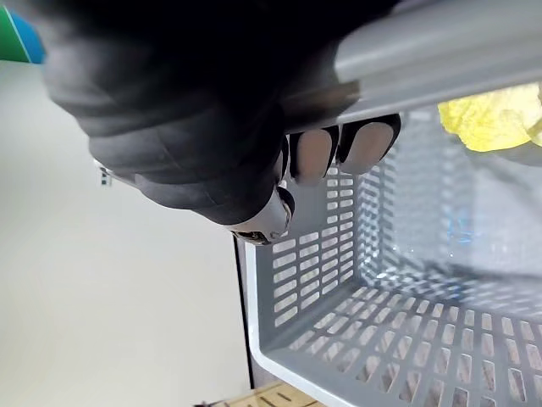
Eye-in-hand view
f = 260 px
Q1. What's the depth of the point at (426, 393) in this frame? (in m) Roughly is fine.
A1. approx. 0.20 meters

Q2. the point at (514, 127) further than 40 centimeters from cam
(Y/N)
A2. N

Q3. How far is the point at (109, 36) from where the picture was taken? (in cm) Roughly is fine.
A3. approx. 4 centimeters

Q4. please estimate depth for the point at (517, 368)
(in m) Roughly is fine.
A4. approx. 0.20 meters

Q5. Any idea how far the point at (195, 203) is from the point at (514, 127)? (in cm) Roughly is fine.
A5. approx. 26 centimeters

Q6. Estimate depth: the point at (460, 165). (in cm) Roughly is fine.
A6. approx. 27 centimeters

